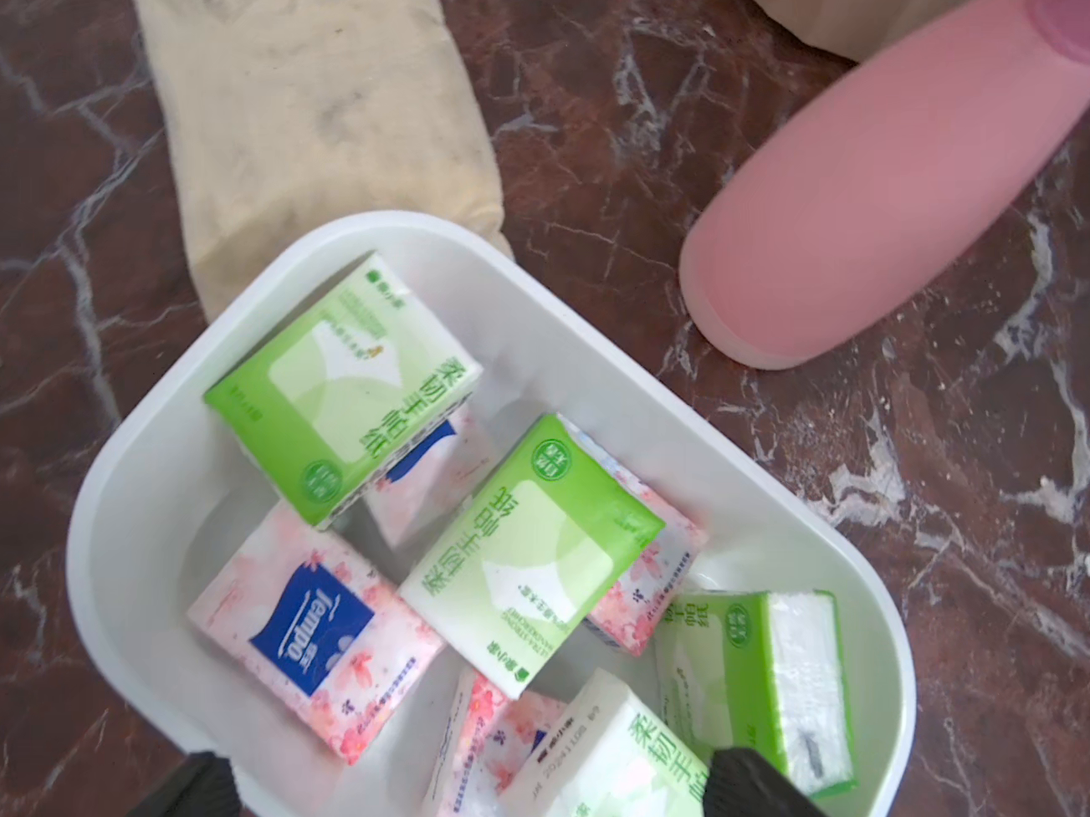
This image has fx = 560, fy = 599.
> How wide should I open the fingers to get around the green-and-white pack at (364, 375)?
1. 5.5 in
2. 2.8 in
2. 2.8 in
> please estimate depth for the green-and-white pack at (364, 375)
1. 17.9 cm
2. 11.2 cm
1. 17.9 cm
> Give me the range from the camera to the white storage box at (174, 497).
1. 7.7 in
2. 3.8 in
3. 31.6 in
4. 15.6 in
1. 7.7 in
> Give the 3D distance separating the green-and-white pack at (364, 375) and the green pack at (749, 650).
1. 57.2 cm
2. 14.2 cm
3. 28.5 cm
2. 14.2 cm
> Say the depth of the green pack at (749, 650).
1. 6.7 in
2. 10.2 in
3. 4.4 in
1. 6.7 in
